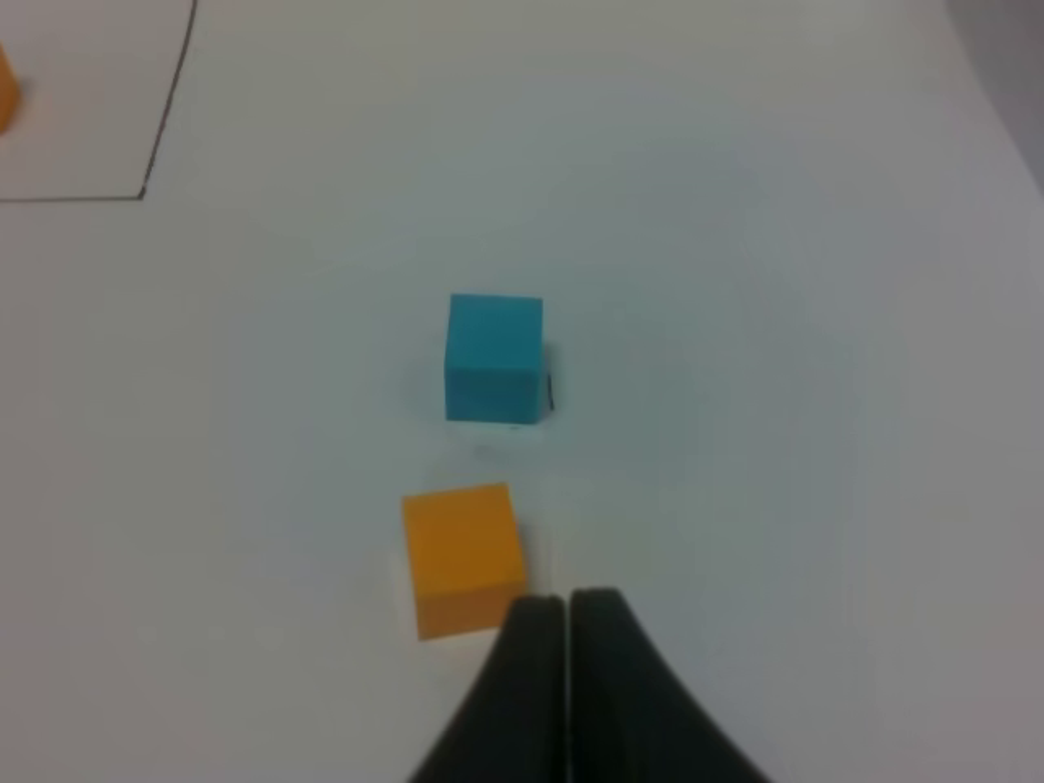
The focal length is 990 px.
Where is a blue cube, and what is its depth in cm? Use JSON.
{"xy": [495, 341], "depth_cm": 41.9}
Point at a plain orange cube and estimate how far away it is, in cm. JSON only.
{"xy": [462, 530], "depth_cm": 36.7}
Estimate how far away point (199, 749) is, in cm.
35.4
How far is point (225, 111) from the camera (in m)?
0.556
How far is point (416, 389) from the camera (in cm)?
45.3
